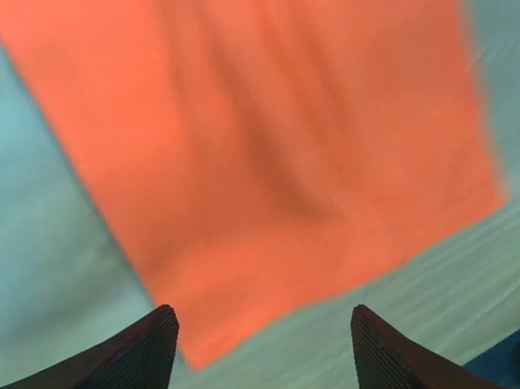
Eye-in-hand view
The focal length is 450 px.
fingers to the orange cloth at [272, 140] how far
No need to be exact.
The orange cloth is 96 millimeters away.

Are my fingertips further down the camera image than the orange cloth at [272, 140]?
Yes.

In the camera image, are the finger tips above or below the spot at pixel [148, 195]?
The finger tips appear below the spot at pixel [148, 195] in the camera image.

